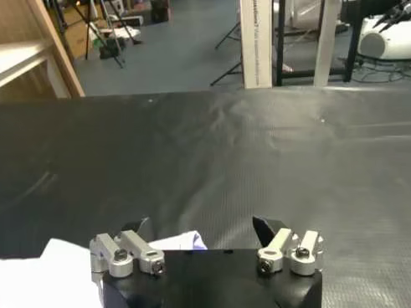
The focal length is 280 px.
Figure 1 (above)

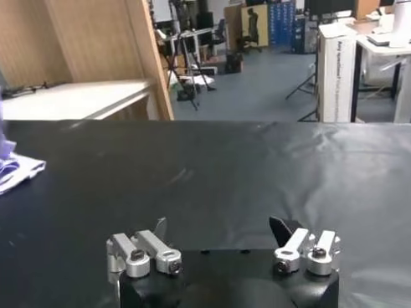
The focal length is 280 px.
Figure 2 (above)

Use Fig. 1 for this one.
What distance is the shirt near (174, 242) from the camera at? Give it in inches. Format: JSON {"value_in": 9.7}
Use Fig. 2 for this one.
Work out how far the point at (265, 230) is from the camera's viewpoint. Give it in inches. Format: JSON {"value_in": 15.2}
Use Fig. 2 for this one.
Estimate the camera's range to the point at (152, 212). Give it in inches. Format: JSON {"value_in": 18.9}
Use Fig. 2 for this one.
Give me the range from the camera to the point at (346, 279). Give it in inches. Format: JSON {"value_in": 11.5}
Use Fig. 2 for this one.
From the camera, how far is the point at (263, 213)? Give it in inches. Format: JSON {"value_in": 16.6}
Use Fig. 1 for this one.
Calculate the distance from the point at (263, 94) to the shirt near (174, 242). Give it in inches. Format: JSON {"value_in": 12.0}
